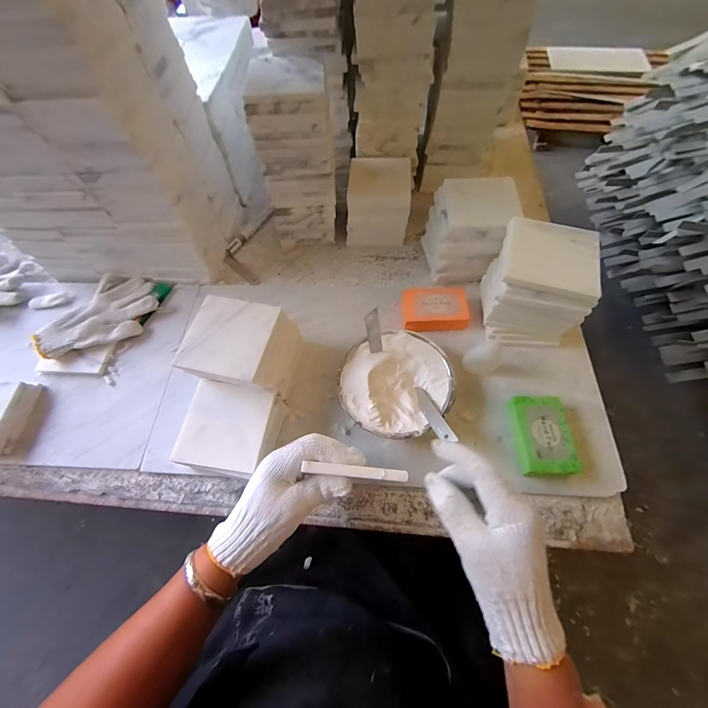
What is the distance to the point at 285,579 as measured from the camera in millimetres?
487

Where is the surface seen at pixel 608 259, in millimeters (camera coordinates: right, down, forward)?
(1138, -421, 1465)

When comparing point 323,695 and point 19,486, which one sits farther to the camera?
point 19,486

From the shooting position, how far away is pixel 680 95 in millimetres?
1200

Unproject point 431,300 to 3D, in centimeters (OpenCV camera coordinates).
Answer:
(11.6, -8.1, 49.1)

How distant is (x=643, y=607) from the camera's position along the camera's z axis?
999 mm

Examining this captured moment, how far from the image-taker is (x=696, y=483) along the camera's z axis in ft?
3.868

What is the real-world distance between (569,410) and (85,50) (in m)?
0.664

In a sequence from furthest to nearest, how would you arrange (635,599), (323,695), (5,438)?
(635,599) > (5,438) > (323,695)

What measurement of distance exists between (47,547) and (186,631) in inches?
51.79

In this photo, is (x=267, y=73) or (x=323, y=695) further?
(x=267, y=73)

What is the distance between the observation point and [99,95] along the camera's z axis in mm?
330

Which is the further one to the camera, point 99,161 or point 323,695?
point 99,161

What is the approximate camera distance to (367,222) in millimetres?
562

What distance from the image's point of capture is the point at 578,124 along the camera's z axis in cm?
197.2

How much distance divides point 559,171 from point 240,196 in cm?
210.8

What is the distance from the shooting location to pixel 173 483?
0.430 m

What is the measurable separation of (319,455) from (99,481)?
1.101 ft

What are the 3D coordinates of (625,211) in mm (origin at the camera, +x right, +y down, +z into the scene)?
(1138, -597, 1372)

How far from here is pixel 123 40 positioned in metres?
0.354

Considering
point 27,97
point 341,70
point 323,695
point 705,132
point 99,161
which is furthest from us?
point 705,132

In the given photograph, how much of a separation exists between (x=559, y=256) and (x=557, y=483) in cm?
26.9

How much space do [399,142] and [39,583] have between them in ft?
5.493
